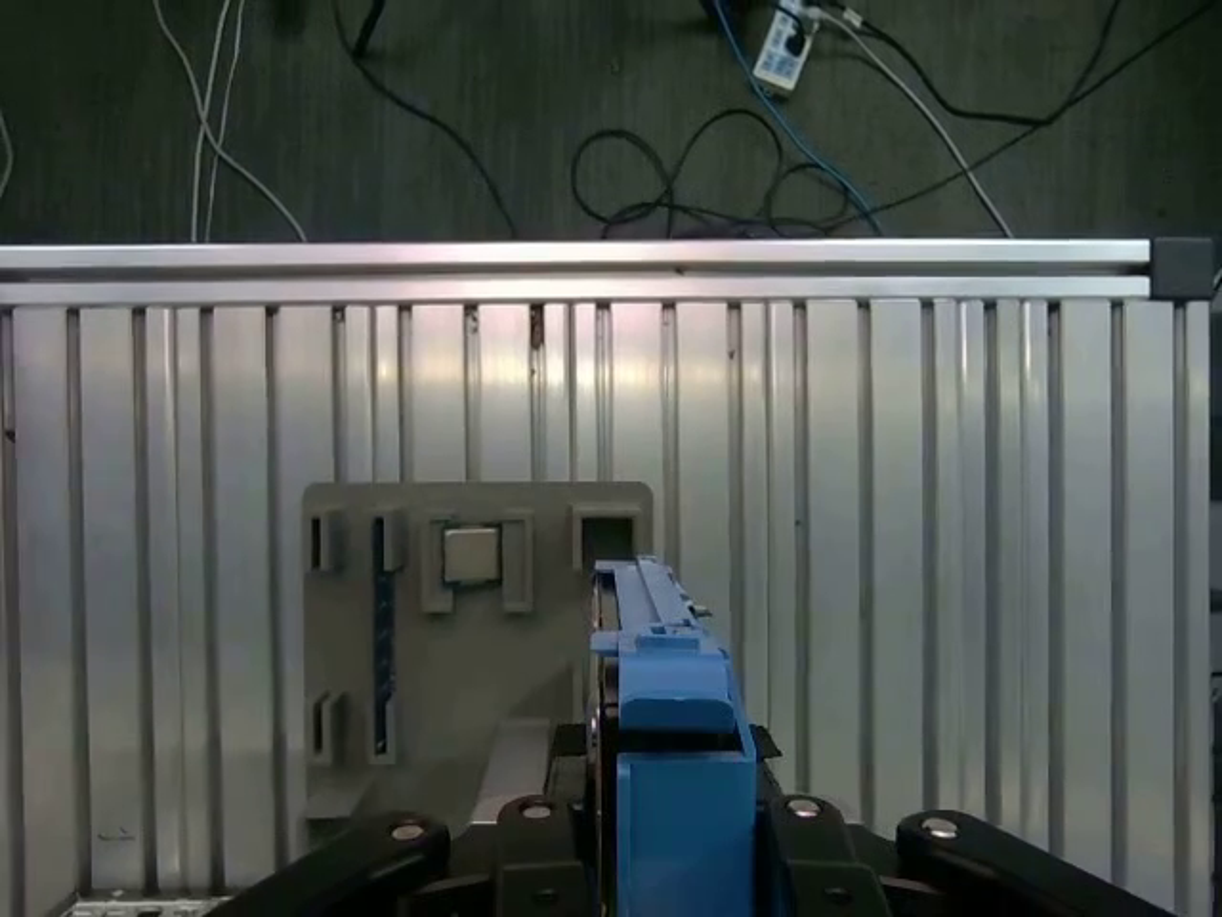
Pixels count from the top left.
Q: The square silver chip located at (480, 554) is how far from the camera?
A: approximately 44.4cm
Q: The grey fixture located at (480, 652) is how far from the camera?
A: approximately 45.1cm
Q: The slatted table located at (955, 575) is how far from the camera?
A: approximately 46.6cm
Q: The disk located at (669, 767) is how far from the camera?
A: approximately 11.2cm
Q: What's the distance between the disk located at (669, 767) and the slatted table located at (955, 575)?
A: approximately 41.1cm
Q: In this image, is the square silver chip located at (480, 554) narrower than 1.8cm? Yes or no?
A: no
